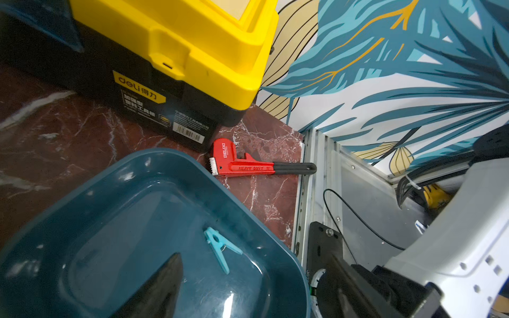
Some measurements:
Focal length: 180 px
### If a tool sits on the right side of the teal clothespin at pixel 219,248 in the camera's view and pushes it sideways, will the teal clothespin at pixel 219,248 move away from the gripper?
A. yes
B. no
A

### Suppose two copies of the dark blue tray at pixel 138,215 slid sideways at the same speed in opposite directions. Which way, left or right, is the one that exits the photo last going?
A. right
B. left
A

